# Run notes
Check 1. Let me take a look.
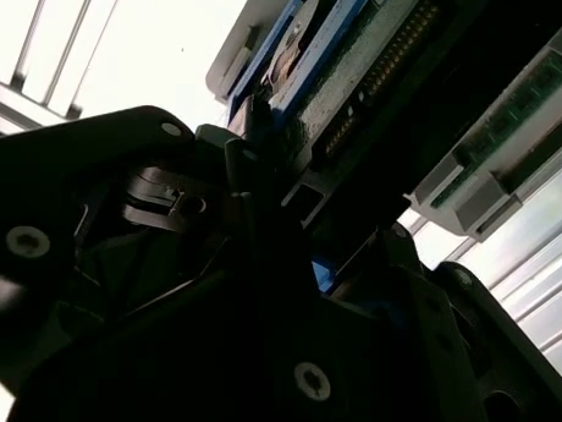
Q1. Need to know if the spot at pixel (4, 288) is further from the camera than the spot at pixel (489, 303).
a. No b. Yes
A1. a

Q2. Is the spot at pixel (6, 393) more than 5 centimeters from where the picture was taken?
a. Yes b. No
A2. a

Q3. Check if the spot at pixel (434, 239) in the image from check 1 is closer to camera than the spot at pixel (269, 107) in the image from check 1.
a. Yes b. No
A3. b

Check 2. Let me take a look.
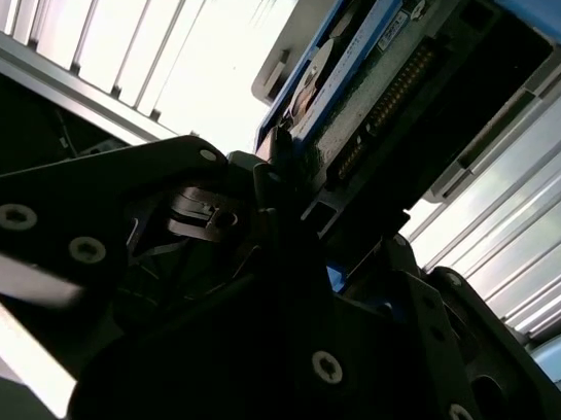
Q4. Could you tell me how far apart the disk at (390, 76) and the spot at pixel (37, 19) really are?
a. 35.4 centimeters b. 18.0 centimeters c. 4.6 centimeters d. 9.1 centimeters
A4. a

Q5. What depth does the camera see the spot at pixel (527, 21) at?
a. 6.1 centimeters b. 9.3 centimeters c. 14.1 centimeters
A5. b

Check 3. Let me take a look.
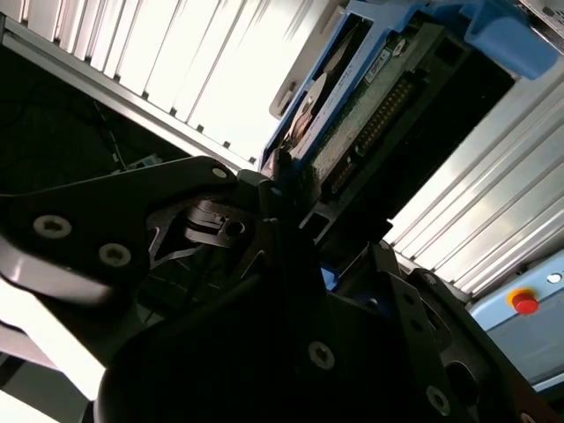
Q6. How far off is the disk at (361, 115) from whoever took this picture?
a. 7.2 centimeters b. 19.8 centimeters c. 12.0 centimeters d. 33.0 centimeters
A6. c

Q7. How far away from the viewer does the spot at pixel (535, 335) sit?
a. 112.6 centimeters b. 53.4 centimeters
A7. b

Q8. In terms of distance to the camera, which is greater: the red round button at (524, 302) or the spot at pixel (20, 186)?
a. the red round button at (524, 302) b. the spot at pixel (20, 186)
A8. b

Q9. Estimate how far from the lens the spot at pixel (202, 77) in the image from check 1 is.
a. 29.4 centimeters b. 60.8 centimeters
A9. a

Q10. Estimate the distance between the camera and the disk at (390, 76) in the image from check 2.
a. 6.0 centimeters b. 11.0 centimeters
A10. b

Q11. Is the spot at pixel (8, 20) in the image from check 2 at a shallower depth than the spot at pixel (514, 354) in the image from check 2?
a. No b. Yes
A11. a

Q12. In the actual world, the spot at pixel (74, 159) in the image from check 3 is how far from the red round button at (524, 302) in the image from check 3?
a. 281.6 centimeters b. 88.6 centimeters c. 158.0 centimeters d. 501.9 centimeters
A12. c

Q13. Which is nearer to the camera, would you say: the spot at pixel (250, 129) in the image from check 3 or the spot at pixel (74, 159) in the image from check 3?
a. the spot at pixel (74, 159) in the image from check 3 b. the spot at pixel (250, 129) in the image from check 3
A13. b

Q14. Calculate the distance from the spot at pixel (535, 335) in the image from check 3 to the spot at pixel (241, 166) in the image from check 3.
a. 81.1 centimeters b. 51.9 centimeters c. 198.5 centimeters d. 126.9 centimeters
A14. b

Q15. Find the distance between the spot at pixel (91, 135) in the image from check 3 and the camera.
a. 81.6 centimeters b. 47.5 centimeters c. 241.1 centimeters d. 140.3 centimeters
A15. d

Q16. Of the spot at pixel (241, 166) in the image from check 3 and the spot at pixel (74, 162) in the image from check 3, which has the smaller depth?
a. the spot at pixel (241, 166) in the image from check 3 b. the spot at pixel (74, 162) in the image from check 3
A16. a

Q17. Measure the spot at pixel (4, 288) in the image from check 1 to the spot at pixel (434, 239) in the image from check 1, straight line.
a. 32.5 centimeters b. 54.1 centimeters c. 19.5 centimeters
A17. a

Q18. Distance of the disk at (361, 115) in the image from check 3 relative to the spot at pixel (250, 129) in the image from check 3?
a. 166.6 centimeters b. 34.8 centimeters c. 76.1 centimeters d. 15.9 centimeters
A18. b

